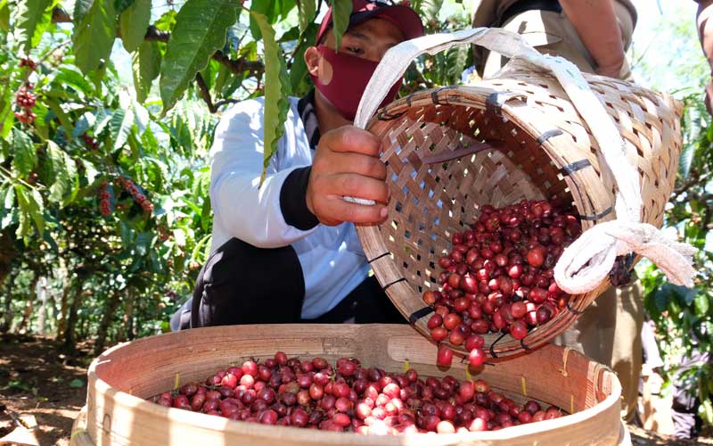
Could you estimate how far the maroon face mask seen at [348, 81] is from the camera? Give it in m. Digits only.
1.407

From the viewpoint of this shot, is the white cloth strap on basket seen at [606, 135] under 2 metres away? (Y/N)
Y

